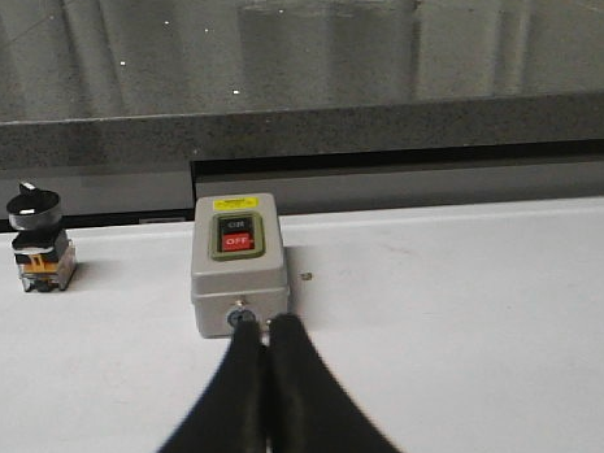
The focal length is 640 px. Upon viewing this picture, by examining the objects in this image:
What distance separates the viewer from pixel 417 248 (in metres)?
0.487

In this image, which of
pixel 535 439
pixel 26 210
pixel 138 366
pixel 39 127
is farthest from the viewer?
pixel 39 127

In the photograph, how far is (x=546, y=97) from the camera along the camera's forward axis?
0.493 meters

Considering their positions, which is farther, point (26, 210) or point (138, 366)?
point (26, 210)

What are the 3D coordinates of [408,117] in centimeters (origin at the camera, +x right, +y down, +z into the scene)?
(8.1, -8.4, 49.2)

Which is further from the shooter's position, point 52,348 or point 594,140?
point 594,140

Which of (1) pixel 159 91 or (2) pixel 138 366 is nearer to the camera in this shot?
(2) pixel 138 366

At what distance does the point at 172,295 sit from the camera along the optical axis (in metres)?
0.439

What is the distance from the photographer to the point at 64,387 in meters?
0.364

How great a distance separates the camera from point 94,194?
517 mm

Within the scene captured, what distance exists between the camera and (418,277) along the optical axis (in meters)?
0.454

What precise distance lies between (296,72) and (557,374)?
334mm

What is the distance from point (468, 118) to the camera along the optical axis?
49.6cm

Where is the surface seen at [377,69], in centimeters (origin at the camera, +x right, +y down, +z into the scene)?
(6.7, -14.0, 57.0)

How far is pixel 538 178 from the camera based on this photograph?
21.38 inches

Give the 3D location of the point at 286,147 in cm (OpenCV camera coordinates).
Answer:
(-1.2, -6.2, 49.6)

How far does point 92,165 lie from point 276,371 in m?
0.433

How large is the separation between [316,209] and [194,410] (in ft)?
1.512

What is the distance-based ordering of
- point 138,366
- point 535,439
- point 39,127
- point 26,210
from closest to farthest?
point 535,439, point 138,366, point 26,210, point 39,127

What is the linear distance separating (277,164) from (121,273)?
0.502ft

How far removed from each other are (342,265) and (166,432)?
7.19 inches

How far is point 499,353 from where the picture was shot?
0.386m

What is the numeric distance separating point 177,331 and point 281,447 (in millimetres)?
329
